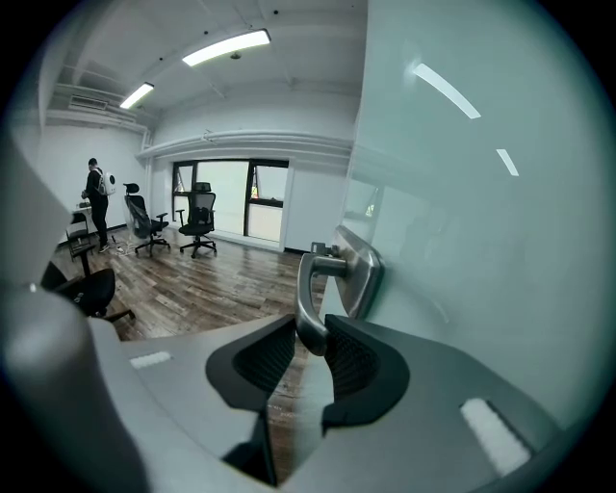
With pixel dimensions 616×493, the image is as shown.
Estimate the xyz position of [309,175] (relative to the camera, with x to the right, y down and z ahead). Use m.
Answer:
(-0.008, -1.132, 2.293)

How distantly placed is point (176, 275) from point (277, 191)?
2.123 m

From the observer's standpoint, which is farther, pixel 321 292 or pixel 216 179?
pixel 216 179

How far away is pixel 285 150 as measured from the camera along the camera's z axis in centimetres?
216.3

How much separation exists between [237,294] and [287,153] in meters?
2.239

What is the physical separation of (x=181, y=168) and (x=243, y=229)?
238.8 centimetres

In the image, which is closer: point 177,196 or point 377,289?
point 377,289

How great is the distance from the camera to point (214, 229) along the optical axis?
2.132 meters

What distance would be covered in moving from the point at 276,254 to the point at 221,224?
1.556 metres

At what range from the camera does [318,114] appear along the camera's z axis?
6.186ft

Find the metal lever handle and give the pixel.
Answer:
(306,295)

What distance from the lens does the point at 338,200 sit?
2373mm

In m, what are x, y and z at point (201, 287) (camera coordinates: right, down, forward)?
(-1.209, 0.487, 1.380)

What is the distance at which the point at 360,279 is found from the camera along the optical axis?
126 mm

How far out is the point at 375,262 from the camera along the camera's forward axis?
0.121 m

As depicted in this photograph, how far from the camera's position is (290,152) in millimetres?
2200

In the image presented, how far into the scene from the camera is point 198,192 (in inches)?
79.56

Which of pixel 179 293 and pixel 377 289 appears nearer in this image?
pixel 377 289
